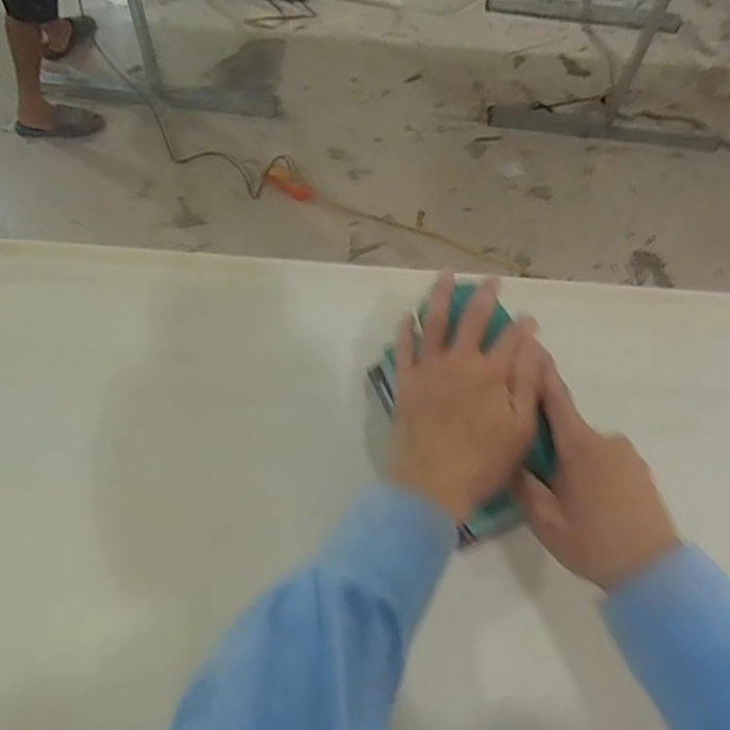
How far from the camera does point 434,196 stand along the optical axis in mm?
2039

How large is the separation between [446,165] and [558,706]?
6.093 feet

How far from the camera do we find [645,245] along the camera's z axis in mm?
1854

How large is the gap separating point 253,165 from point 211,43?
0.73 m

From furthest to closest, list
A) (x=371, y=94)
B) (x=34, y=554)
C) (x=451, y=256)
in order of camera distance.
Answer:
(x=371, y=94) > (x=451, y=256) > (x=34, y=554)

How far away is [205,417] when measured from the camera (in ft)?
2.00

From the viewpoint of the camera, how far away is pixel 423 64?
2.15m

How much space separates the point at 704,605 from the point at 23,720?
1.417 ft

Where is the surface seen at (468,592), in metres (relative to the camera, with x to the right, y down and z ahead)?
(0.082, 0.179, 0.465)

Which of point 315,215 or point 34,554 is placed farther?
point 315,215

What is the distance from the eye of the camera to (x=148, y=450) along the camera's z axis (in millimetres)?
559

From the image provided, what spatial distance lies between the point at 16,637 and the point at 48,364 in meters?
0.23

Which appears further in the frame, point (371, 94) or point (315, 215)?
point (371, 94)

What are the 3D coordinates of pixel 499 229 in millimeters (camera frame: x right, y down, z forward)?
(459, -463, 2007)

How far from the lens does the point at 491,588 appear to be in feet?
1.53

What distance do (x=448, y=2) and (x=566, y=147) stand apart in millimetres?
1002

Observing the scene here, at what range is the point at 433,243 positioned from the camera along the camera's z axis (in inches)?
67.38

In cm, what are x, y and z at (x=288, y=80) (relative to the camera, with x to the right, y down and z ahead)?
(-25.8, -95.9, 198.4)

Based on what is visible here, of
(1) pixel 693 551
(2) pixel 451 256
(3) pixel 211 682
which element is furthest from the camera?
(2) pixel 451 256

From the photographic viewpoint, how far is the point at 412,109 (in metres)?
2.15

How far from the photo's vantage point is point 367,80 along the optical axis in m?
2.16

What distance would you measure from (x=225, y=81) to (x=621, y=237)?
4.624 feet
